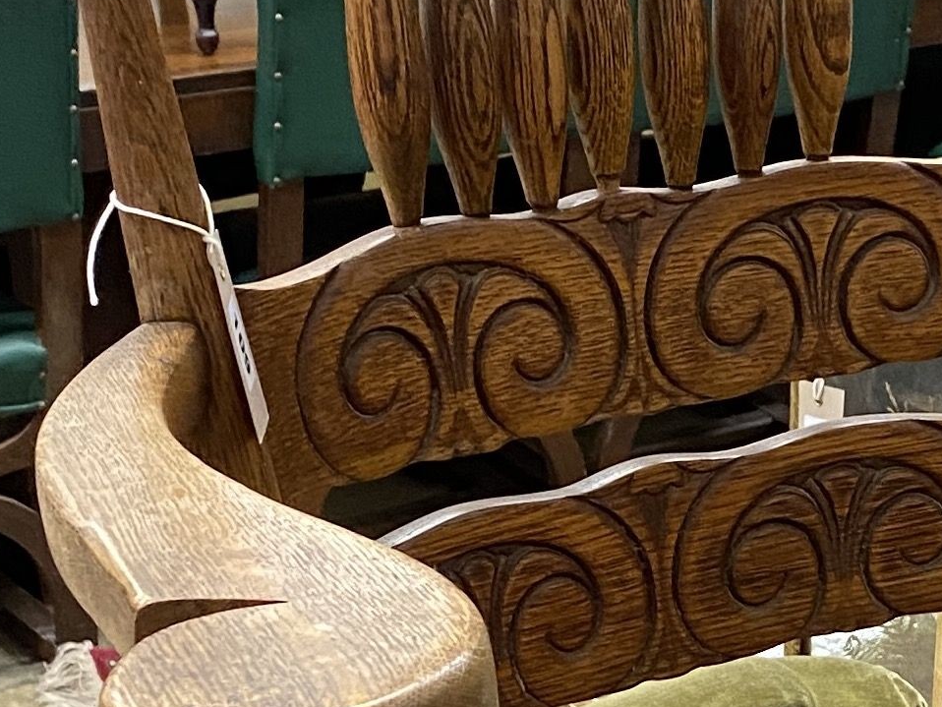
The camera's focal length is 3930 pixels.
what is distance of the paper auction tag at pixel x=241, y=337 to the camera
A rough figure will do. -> Roughly 1.42 meters from the viewpoint.
